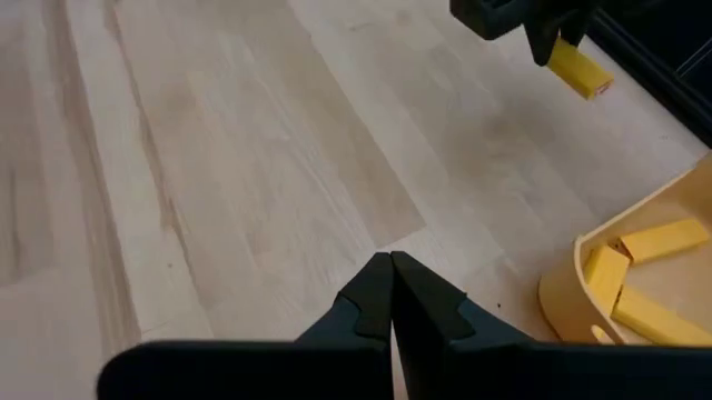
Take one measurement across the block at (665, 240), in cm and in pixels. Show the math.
Real size ≈ 2.3 cm
Edge pixels: (661, 225), (669, 253)
Size in pixels = √((669 - 661)² + (253 - 225)²) = 29 px
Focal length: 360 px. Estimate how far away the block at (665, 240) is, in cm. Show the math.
Distance = focal length · real size / size in pixels = 360 · 2.3 / 29 = 28.6 cm
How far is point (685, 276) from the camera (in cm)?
29.0
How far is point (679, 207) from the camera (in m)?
0.312
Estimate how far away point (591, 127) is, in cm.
35.8
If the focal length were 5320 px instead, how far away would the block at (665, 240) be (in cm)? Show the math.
Distance = focal length · real size / size in pixels = 5320 · 2.3 / 29 = 421.9 cm
